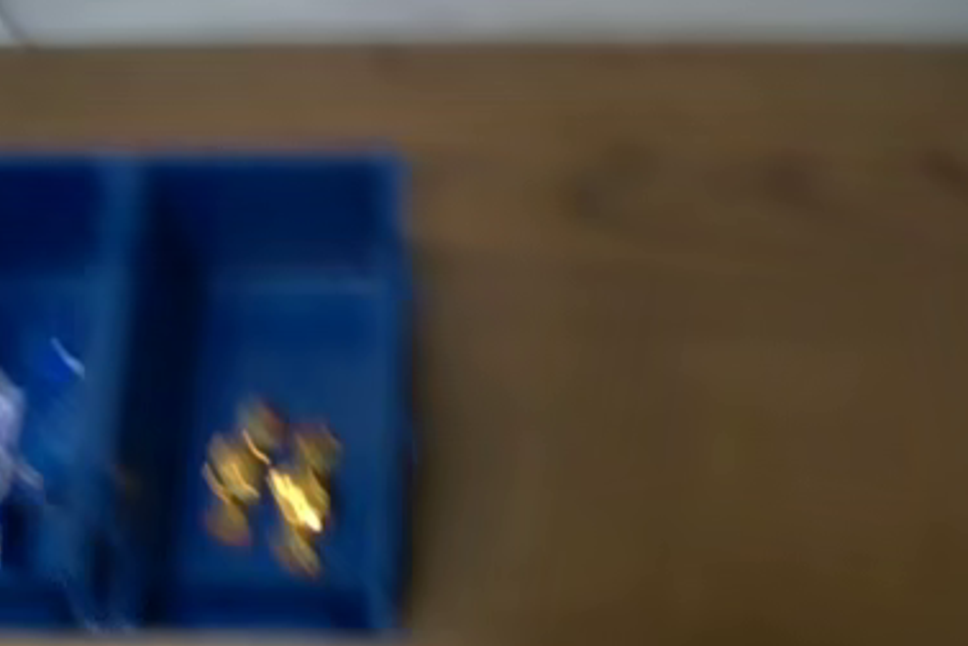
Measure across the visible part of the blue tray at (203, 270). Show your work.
True size ≈ 16.7 cm
Edges: (0, 625), (1, 156)
Apparent size = sqrt((1 - 0)^2 + (625 - 156)^2) = 469 px
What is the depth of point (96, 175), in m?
0.298
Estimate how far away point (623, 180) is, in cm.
38.3
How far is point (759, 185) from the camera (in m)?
0.381
